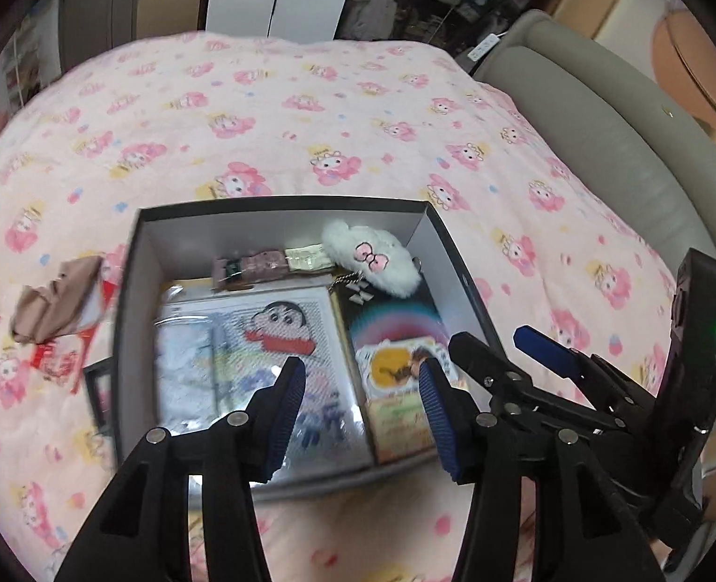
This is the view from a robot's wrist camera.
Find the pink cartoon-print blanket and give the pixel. (x=314, y=126)
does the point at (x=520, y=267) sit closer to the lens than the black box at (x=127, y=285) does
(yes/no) No.
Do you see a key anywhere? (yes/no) No.
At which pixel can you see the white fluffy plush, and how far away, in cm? (x=370, y=257), 28.0 centimeters
